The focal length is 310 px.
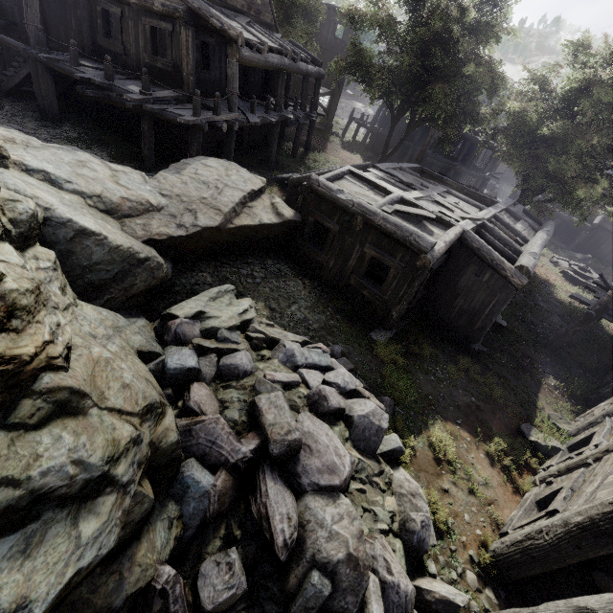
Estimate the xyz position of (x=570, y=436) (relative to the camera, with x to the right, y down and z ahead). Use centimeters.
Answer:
(722, 355, 838)

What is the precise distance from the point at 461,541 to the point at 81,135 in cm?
1819

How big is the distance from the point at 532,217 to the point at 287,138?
17959mm

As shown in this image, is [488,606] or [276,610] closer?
[276,610]

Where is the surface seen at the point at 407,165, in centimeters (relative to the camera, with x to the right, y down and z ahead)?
(495, -692, 1502)

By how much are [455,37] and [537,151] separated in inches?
303

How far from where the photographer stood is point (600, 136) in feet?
51.0

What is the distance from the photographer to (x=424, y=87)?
63.9 ft

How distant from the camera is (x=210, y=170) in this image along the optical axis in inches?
390

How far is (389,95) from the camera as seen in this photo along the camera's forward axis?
1983cm

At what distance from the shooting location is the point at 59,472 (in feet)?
7.63

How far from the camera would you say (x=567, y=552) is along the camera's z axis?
4539 mm

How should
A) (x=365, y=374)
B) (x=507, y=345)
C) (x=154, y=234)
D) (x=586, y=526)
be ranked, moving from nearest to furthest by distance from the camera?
(x=586, y=526) < (x=154, y=234) < (x=365, y=374) < (x=507, y=345)

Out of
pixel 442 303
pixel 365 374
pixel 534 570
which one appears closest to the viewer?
pixel 534 570

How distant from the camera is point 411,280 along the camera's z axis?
867cm

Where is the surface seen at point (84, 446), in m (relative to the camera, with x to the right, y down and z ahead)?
(-1.86, 1.18, 2.57)

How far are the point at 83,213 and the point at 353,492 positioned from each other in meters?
7.17

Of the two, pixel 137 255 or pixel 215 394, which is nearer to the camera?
pixel 215 394

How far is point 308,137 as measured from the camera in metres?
22.5

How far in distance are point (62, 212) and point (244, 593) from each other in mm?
6377

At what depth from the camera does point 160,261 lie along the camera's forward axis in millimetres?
6898

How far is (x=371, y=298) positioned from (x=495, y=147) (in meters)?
24.5

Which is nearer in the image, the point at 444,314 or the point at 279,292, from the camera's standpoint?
the point at 279,292
